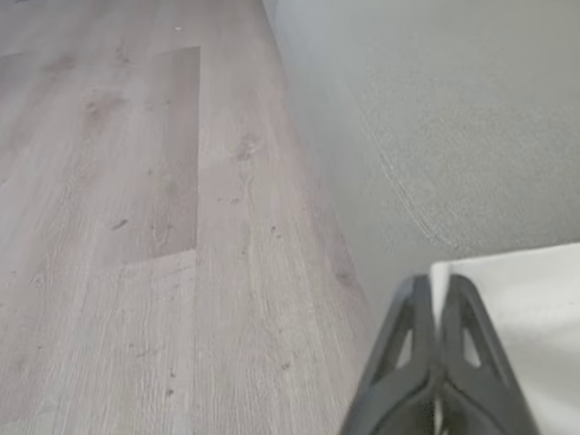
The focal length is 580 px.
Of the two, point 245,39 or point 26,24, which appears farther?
point 26,24

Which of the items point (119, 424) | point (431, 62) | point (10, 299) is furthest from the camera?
point (10, 299)

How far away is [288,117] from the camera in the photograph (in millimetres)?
1532

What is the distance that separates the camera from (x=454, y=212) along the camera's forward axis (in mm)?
480

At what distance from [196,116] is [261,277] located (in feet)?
2.440

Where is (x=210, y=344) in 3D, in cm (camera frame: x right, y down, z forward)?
(-11.4, 19.0, 90.3)

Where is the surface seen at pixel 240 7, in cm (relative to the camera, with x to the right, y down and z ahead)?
(-18.9, -85.6, 250.2)

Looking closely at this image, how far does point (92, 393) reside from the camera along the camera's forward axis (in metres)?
0.880

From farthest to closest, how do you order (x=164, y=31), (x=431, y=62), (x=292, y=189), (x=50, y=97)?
1. (x=164, y=31)
2. (x=50, y=97)
3. (x=292, y=189)
4. (x=431, y=62)

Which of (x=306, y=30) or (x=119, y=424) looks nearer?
(x=119, y=424)

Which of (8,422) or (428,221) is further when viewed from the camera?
(8,422)

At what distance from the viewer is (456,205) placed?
0.484 m

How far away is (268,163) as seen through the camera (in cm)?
134.2

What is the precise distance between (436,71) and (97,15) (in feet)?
7.728

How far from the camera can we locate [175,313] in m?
0.979

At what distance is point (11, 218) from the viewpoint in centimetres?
135.7

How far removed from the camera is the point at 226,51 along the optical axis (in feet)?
6.747

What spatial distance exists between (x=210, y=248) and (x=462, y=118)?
2.098 ft

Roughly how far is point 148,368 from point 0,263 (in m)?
0.477

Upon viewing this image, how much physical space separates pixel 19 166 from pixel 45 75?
0.690 meters

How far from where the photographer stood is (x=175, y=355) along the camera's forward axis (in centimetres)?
90.0

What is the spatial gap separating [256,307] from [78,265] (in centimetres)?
38.6

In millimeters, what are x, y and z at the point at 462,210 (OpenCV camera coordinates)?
(145, -6, 476)
